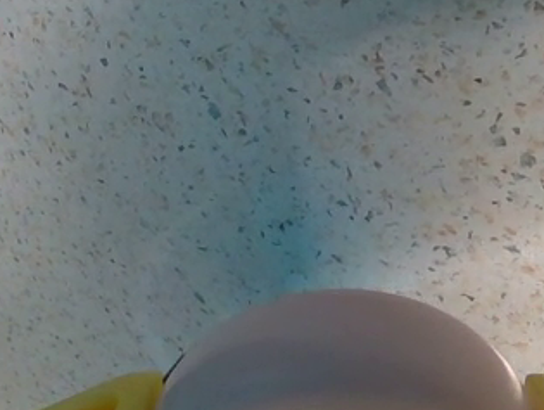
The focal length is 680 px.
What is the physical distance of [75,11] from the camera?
0.640ft

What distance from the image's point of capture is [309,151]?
17.7cm

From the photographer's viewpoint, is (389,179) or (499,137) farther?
(389,179)

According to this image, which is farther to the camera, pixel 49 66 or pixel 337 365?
pixel 49 66

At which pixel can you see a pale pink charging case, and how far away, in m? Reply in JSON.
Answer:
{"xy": [344, 381], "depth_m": 0.076}

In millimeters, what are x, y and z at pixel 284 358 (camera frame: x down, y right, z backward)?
(18, 2, -80)

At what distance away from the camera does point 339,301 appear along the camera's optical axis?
0.087 m

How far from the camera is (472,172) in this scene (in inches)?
5.99

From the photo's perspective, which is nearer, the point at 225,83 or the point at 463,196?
the point at 463,196

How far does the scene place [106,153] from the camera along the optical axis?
22.8 cm

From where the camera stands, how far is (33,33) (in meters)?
0.212

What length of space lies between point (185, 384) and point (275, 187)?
0.112 metres

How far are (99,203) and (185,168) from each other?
0.178ft

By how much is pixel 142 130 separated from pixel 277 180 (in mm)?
48

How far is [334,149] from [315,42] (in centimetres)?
2.9

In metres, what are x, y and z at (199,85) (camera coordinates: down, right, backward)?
(-0.032, -0.019, -0.185)

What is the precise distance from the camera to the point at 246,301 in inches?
9.23

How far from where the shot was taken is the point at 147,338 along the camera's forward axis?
11.41 inches
